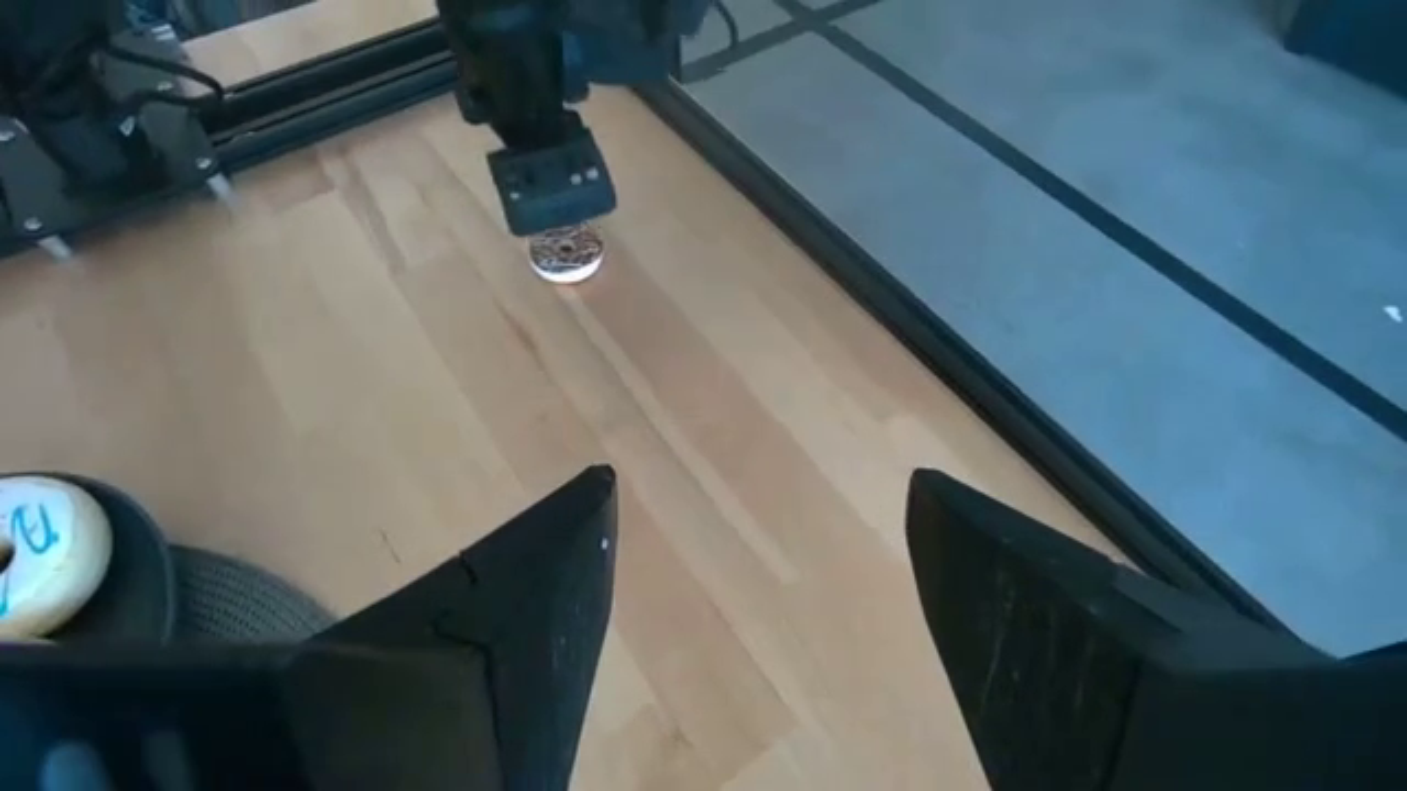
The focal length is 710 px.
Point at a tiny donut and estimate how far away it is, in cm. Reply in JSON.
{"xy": [56, 530], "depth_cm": 33.3}
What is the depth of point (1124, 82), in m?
2.11
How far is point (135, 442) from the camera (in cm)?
40.6
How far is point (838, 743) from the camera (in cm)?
32.5
